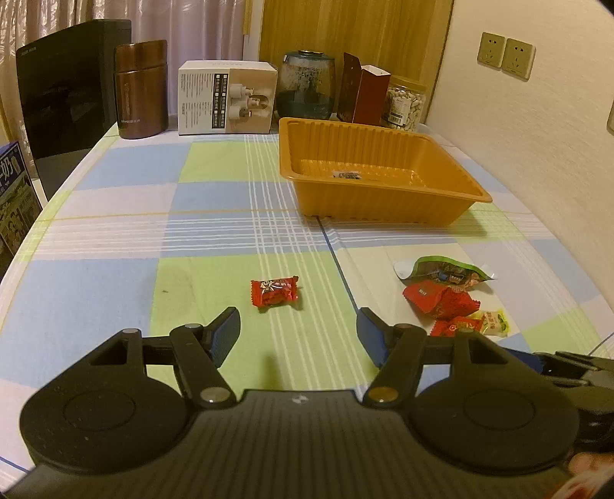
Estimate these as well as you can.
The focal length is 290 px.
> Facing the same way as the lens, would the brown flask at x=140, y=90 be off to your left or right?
Left.
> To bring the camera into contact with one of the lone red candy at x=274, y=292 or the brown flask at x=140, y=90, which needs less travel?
The lone red candy.
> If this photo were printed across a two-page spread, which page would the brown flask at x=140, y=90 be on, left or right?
Left.
